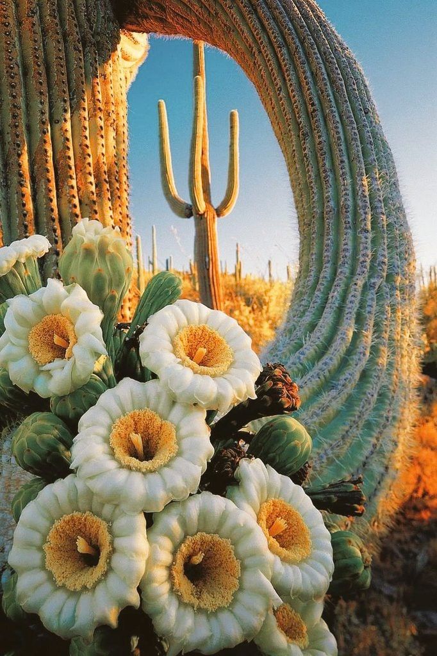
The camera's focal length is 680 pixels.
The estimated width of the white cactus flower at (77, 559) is 8.1 cm.
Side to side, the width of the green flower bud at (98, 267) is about 4.6 cm.
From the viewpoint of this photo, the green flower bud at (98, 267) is 43.6 cm away.
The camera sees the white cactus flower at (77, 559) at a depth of 40.4 cm.
